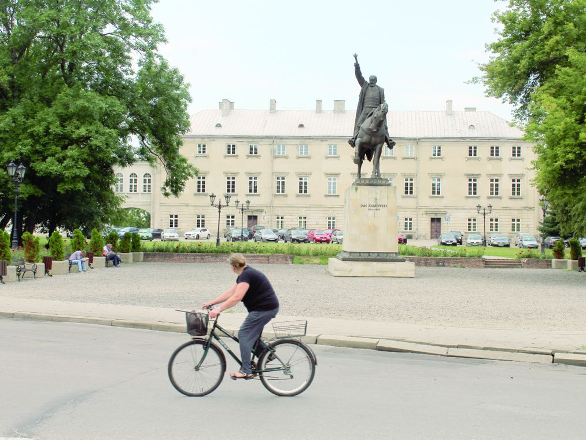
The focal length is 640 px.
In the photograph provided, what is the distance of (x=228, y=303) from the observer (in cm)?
698

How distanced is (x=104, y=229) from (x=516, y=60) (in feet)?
90.4

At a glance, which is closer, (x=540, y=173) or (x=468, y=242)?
(x=540, y=173)

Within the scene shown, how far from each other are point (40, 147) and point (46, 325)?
2157 cm

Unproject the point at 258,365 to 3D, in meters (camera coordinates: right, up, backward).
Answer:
(-0.39, -1.64, -7.20)

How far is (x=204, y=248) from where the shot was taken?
119ft

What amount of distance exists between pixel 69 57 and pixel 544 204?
125ft

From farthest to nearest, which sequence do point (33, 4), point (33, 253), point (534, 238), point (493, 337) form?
point (534, 238) → point (33, 4) → point (33, 253) → point (493, 337)

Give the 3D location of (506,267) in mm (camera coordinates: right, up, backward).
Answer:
(11546, -2551, -34564)

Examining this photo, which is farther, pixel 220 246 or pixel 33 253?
pixel 220 246

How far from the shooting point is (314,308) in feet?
49.3

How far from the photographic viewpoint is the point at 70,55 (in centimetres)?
3319

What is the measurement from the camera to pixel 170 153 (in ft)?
129

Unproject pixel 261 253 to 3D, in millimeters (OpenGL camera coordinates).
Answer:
(-1721, -1862, -34946)

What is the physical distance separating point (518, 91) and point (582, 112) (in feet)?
33.4

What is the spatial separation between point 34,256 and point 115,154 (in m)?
13.3

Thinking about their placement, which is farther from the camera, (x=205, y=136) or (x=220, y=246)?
(x=205, y=136)

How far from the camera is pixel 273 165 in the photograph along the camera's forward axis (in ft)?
252

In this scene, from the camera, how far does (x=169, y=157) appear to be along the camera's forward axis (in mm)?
39288

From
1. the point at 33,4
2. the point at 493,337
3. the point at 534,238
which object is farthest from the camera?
the point at 534,238

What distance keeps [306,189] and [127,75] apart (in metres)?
42.1

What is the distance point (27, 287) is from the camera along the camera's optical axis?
19341mm

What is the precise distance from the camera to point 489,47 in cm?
3361
